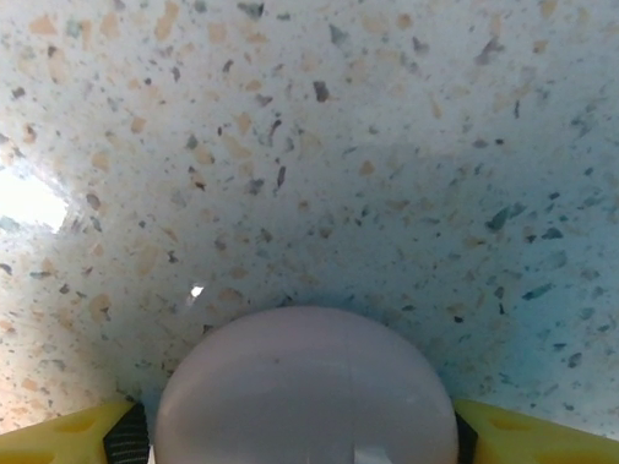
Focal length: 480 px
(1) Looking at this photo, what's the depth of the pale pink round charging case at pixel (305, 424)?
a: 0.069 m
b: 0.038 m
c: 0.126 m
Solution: a: 0.069 m
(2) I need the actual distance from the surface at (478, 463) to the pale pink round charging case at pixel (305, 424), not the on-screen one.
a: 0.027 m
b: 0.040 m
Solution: a: 0.027 m
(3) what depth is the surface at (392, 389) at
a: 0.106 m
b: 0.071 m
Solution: b: 0.071 m
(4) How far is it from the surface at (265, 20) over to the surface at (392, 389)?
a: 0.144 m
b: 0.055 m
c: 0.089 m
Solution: b: 0.055 m
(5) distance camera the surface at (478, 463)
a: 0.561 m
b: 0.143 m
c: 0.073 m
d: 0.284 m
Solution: c: 0.073 m
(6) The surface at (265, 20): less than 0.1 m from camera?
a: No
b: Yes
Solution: b: Yes
